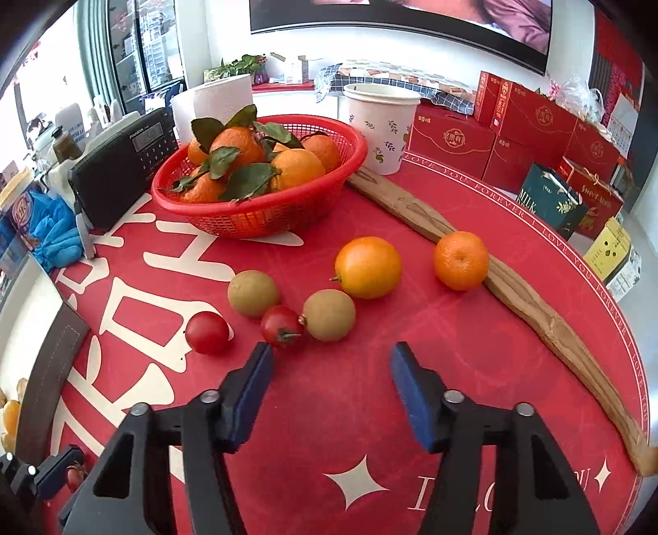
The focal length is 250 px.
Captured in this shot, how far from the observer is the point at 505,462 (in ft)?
0.157

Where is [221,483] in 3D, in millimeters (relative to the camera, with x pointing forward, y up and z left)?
(42, -48, 26)

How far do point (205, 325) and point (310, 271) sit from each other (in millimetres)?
71

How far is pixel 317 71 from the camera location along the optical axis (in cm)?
116.8

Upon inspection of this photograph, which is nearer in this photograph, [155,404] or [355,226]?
[155,404]

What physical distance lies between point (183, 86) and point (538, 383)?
2074 millimetres

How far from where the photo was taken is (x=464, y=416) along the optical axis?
0.204ft

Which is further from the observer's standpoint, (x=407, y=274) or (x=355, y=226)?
(x=355, y=226)

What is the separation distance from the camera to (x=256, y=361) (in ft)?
0.311

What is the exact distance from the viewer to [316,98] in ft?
3.608

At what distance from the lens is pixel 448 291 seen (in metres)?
0.146

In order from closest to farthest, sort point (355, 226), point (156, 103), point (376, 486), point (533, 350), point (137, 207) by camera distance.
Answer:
point (376, 486) → point (533, 350) → point (355, 226) → point (137, 207) → point (156, 103)

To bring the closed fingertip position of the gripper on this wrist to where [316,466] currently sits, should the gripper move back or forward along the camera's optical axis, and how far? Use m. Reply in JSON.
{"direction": "back", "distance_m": 0.039}

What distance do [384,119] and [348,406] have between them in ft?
0.683

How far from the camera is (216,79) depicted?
121.8cm

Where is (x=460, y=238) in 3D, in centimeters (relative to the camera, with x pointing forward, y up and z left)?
(13.0, 2.4, -7.4)

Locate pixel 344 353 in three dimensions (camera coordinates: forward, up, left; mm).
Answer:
(124, -36, -7)

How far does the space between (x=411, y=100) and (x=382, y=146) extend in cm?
5.1

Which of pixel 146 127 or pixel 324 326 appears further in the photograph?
pixel 146 127

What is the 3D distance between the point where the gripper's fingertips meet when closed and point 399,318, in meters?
0.040

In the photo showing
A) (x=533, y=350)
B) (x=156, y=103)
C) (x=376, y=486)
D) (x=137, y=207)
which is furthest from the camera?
(x=156, y=103)

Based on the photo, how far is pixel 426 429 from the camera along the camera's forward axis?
6.4 cm

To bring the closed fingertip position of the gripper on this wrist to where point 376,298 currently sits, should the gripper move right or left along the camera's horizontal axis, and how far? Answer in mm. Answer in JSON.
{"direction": "right", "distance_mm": 25}

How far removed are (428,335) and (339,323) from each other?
0.053m

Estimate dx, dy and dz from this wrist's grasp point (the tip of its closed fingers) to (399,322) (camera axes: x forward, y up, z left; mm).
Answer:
(5, 14, -36)

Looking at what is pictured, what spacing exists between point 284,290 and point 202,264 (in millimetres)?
66

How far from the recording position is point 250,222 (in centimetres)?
14.0
